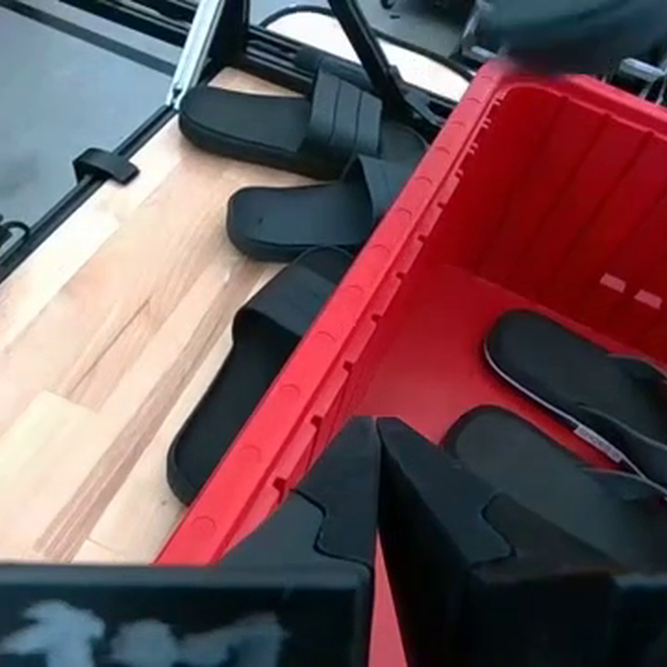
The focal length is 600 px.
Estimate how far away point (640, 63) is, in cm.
195.4
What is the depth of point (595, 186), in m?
0.464
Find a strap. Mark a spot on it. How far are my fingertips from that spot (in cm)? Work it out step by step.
Where the fingertips would meet: pixel (371, 440), depth ≈ 10.9 cm
Strap: pixel (345, 110), depth ≈ 60.4 cm
Forward = object depth - fingertip depth = 60.4 - 10.9 = 49.5 cm
Right of the fingertips ≈ 2.2 cm
Down from the fingertips ≈ -24.9 cm
Total distance = √(forward² + right² + down²) = √(49.5² + 2.2² + (-24.9)²) = 55.5 cm
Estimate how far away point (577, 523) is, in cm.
42.3
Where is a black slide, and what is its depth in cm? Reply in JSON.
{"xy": [641, 419], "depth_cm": 48.3}
